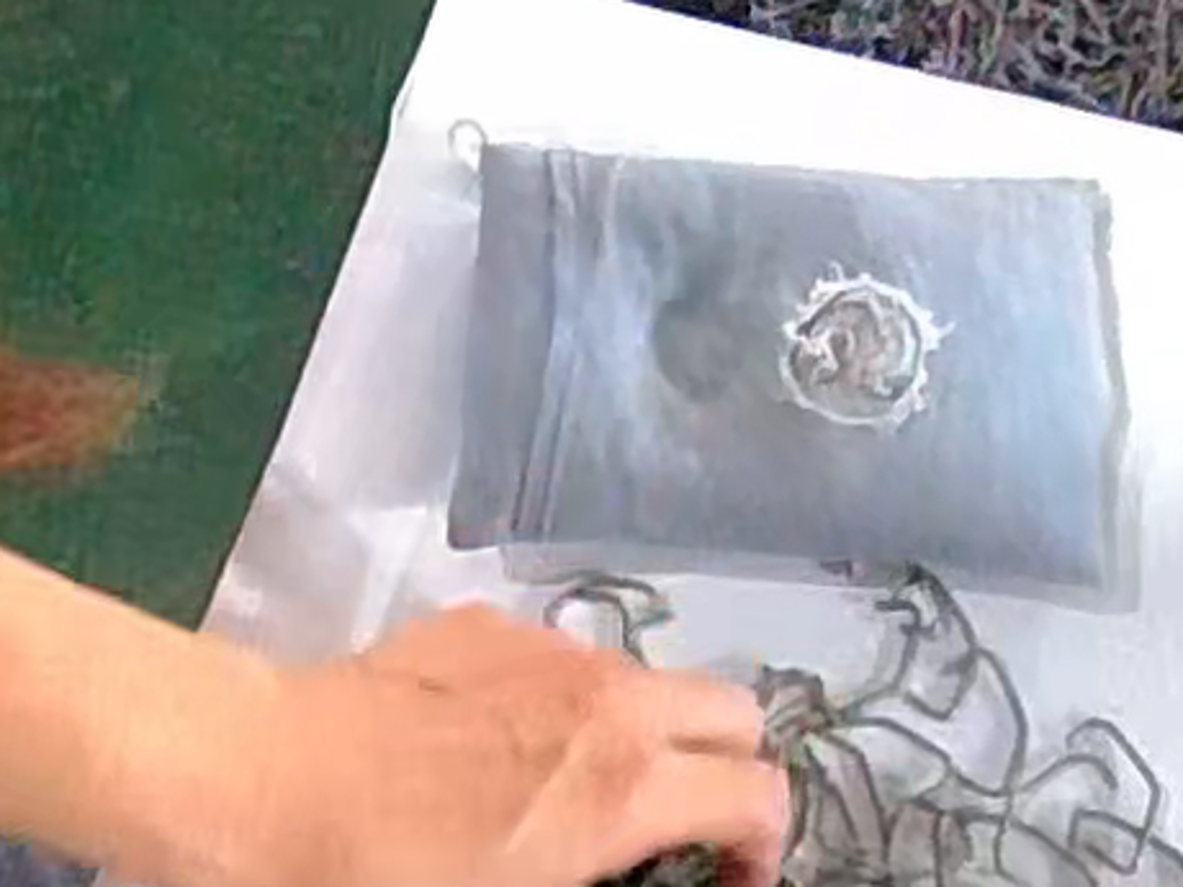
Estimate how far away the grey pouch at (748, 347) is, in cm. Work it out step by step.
Opposite edges: (464, 356), (1128, 400)
Physical span ≈ 17.1 cm
Span in the image = sqrt((1128 - 464)^2 + (400 - 356)^2) = 665 px
Focal length ≈ 1700 px
Distance from the camera = focal length * physical span / span in the image = 1700 * 17.1 / 665 = 43.7 cm
